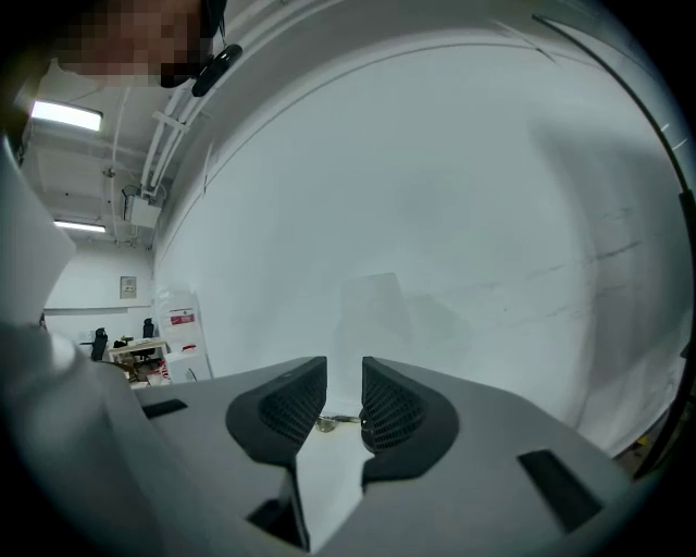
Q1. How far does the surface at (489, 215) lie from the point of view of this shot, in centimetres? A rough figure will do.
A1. ~31 cm

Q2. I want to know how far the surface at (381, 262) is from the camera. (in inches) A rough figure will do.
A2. ~17 in

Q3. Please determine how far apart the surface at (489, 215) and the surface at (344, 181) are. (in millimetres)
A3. ~427 mm

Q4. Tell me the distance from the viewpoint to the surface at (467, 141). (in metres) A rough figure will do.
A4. ~0.33 m

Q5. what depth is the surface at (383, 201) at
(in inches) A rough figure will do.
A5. ~17 in

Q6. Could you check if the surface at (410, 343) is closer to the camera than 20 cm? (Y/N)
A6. N

